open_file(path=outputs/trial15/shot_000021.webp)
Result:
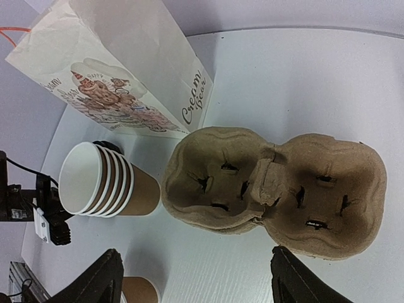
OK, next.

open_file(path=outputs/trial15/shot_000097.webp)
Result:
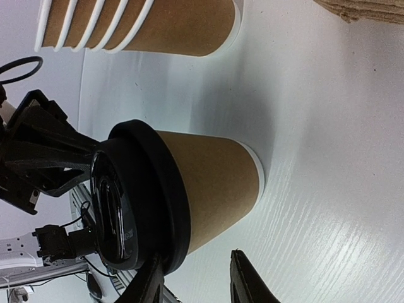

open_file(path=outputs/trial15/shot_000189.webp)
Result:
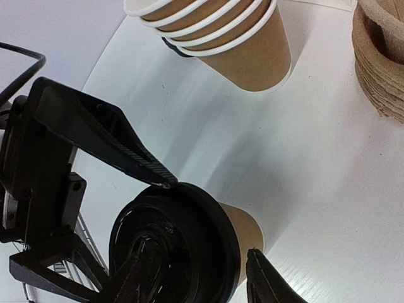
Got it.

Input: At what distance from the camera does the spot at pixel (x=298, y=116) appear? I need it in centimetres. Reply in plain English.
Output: It's roughly 17.5cm from the lens.
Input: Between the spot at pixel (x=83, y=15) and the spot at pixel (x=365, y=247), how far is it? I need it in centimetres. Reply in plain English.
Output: 63.5cm
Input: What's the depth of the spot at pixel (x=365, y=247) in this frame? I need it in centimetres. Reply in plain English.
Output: 11.8cm, roughly.
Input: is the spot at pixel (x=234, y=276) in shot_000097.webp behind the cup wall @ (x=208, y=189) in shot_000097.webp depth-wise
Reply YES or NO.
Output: NO
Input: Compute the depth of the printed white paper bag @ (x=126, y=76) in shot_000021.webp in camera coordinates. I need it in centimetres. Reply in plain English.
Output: Roughly 21.1cm from the viewpoint.
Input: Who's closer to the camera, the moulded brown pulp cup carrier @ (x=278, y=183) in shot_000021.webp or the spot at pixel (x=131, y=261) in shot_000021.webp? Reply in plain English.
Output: That would be the moulded brown pulp cup carrier @ (x=278, y=183) in shot_000021.webp.
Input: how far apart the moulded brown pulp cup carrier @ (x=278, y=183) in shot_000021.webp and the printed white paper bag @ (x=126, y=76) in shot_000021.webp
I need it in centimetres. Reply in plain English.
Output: Best guess: 18.2cm.
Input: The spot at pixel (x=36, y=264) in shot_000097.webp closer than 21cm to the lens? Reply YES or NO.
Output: NO
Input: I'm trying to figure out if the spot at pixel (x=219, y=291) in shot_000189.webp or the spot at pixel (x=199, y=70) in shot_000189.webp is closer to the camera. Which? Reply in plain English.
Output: The closer one is the spot at pixel (x=219, y=291) in shot_000189.webp.
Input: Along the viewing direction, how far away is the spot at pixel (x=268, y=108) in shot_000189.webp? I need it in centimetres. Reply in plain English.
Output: Its depth is about 19.5cm.
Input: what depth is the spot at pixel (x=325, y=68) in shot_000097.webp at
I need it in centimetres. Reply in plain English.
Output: The camera is 11.5cm from the spot at pixel (x=325, y=68) in shot_000097.webp.
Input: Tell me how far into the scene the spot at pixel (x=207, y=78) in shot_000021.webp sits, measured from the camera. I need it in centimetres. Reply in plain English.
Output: 34.7cm, roughly.
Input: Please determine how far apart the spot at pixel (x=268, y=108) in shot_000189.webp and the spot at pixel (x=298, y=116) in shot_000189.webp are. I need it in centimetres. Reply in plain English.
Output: Around 3.2cm.
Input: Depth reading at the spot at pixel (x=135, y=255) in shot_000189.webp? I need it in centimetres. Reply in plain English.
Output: It's roughly 8.5cm from the lens.
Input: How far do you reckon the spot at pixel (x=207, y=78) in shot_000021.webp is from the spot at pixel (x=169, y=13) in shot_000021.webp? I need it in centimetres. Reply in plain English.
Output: Around 13.4cm.
